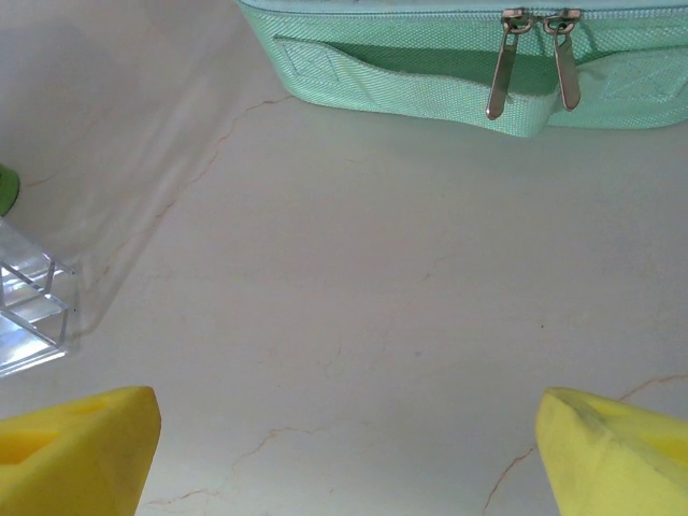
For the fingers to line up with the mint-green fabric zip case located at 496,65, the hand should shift 6.5 cm right.
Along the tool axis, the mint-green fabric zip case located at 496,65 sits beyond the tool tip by 13.5 cm.
